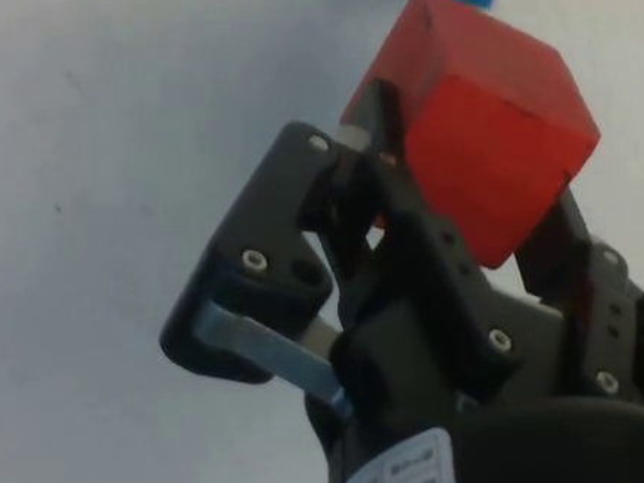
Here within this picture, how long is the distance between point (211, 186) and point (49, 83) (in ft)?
0.271

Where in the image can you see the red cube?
[478, 142]

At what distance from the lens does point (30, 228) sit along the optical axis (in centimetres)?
42.7

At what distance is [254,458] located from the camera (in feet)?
1.817

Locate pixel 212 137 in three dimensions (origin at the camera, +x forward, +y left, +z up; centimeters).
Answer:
(40.3, 4.8, 4.6)

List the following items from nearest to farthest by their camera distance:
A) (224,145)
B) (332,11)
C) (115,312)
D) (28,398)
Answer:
1. (332,11)
2. (224,145)
3. (115,312)
4. (28,398)

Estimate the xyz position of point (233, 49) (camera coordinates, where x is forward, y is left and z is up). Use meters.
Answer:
(0.377, 0.036, 0.079)

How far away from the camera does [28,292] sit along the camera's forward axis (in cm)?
45.2

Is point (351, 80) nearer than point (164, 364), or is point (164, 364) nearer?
point (351, 80)

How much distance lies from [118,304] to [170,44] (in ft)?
0.489

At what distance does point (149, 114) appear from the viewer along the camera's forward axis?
393 mm

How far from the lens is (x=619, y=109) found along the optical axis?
41.0 centimetres

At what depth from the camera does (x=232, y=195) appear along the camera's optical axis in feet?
1.390

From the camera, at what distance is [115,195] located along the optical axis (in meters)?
0.419

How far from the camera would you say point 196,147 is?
0.406 m

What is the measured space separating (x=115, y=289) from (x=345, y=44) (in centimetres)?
17.3

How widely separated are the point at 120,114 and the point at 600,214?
237 mm

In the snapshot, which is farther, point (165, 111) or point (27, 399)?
point (27, 399)
